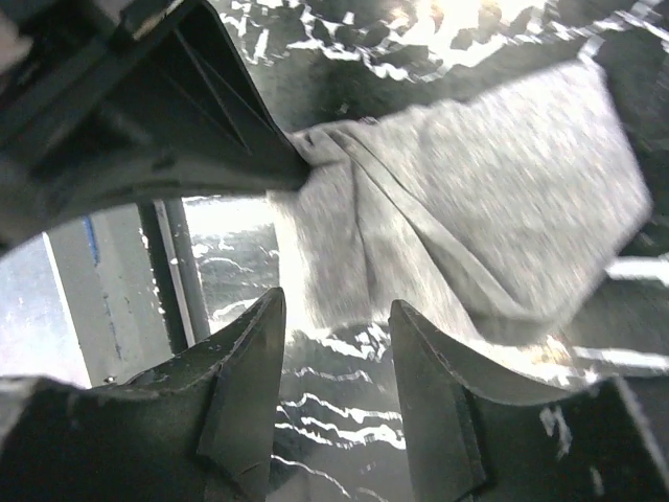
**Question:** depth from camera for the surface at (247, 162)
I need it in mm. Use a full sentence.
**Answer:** The estimated depth of the surface at (247, 162) from the camera is 146 mm.

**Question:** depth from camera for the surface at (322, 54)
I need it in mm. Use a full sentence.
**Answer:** The estimated depth of the surface at (322, 54) from the camera is 183 mm.

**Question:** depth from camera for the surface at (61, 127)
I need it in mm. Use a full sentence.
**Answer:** The estimated depth of the surface at (61, 127) from the camera is 79 mm.

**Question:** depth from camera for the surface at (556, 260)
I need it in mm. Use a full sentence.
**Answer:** The estimated depth of the surface at (556, 260) from the camera is 150 mm.

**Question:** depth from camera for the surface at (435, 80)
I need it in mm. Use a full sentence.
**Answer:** The estimated depth of the surface at (435, 80) from the camera is 163 mm.

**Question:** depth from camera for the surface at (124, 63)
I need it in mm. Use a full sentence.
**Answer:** The estimated depth of the surface at (124, 63) from the camera is 96 mm.

